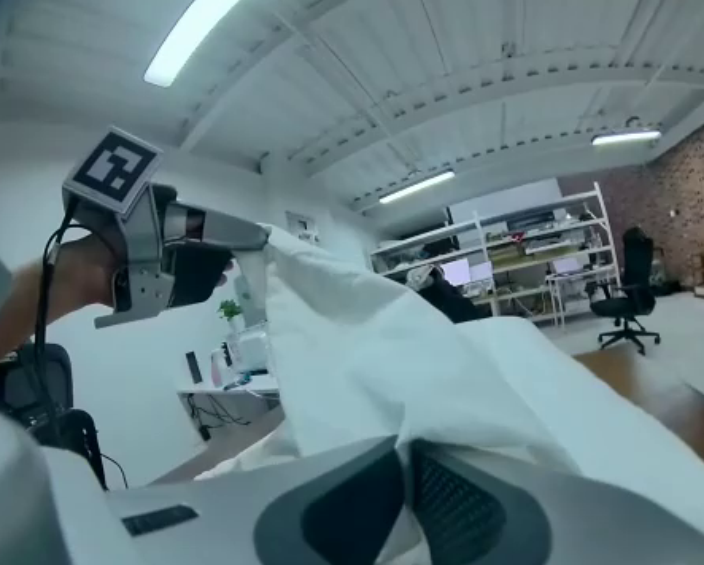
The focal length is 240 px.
Question: Between the surface at 534,206 and the surface at 391,198, how far is it? A rough figure will do.
Answer: 2.1 m

Question: Any idea how far the surface at 364,222 is from the surface at 582,151? A rough figure will do.
Answer: 4.1 m

Question: Check whether the distance from the camera to the surface at 534,206 is below 5.2 m.
Answer: Yes

Question: Quick one: depth of the surface at 588,164? A rough figure will do.
Answer: 2.6 m

Question: How far is the surface at 588,164 to the surface at 529,177? A rough figure will do.
Answer: 1.1 m

Question: Camera distance of the surface at 582,151? A rough figure will do.
Answer: 2.6 m

